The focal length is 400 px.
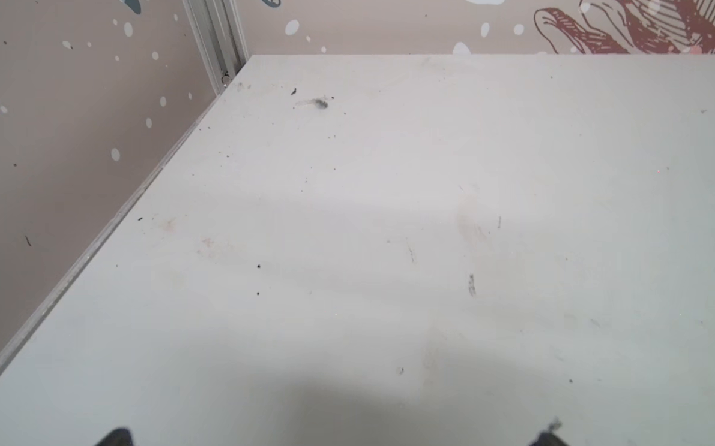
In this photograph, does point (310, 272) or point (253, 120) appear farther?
point (253, 120)

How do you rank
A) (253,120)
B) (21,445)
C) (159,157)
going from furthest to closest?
1. (159,157)
2. (253,120)
3. (21,445)

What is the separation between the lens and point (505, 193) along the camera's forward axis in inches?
10.34

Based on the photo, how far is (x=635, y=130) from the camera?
292 mm

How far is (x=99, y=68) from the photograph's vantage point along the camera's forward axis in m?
0.326

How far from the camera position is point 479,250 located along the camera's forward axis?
0.767ft

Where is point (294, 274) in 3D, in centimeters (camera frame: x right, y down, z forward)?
(-3.7, 2.8, 23.4)

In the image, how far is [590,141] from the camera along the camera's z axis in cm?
28.9

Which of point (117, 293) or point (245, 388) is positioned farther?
point (117, 293)

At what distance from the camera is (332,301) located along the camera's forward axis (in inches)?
8.67

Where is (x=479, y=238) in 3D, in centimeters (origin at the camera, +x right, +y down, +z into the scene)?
(7.0, 0.9, 24.0)

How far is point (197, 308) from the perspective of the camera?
0.225 m

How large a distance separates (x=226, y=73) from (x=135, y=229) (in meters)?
0.260

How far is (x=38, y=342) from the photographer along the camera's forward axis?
0.218 m

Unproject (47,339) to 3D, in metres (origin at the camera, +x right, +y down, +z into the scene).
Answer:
(-0.175, 0.062, 0.219)

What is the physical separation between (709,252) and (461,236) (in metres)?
0.124

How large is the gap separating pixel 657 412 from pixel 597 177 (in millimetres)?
140

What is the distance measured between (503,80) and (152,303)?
31.6cm

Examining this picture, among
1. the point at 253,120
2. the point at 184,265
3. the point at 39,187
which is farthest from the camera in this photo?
the point at 253,120

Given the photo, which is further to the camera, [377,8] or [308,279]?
[377,8]

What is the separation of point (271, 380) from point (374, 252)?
0.291 feet

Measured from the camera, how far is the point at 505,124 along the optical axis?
31.2 cm

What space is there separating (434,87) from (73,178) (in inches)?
12.08
